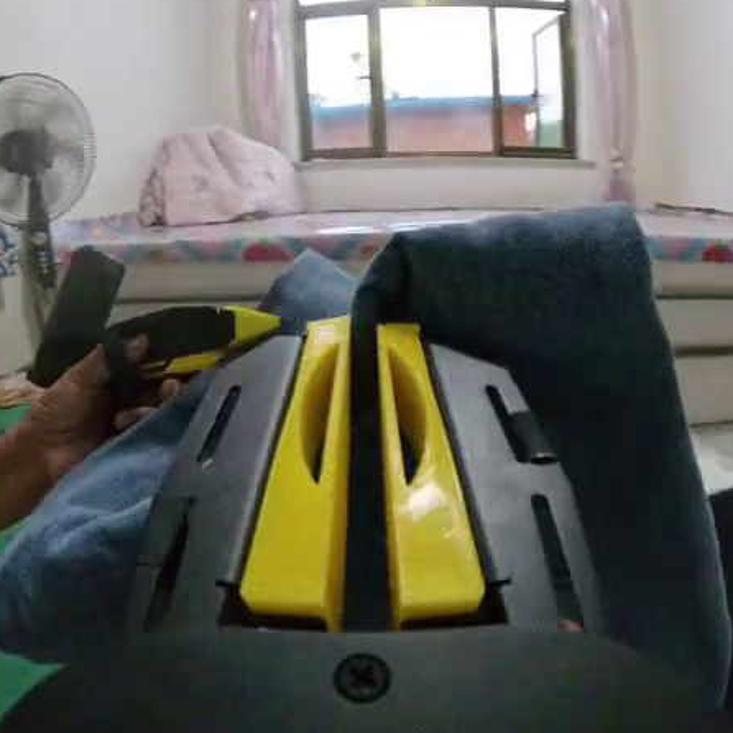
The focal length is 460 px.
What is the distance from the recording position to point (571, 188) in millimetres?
3529

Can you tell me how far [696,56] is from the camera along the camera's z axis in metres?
2.45

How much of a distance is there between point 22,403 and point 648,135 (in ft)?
15.14

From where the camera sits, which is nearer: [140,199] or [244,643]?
[244,643]

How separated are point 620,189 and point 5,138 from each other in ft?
13.64

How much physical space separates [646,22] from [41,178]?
4.55 metres

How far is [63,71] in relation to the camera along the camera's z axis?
6.209 feet

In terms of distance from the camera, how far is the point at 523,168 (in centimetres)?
359.1

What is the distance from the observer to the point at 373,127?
375.9 cm

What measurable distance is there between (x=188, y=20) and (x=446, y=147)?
8.173 ft

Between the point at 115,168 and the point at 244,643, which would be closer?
the point at 244,643

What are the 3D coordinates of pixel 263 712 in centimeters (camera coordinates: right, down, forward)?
(-1.2, 4.0, 4.4)

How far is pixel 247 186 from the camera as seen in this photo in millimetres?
2961

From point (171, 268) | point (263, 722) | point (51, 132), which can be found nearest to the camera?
point (263, 722)

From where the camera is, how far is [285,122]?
3615 mm

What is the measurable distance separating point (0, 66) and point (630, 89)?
4.46 m

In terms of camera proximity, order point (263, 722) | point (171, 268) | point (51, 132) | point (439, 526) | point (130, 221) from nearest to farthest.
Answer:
point (263, 722)
point (439, 526)
point (51, 132)
point (171, 268)
point (130, 221)

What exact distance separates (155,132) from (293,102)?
1.36m

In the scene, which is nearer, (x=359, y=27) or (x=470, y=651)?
(x=470, y=651)

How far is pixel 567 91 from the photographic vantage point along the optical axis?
3.43 meters

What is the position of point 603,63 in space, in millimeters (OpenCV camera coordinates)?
(2019, -2533, 3050)

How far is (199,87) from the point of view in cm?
330.8

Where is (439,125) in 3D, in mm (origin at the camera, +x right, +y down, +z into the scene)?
(647, -2130, 3703)
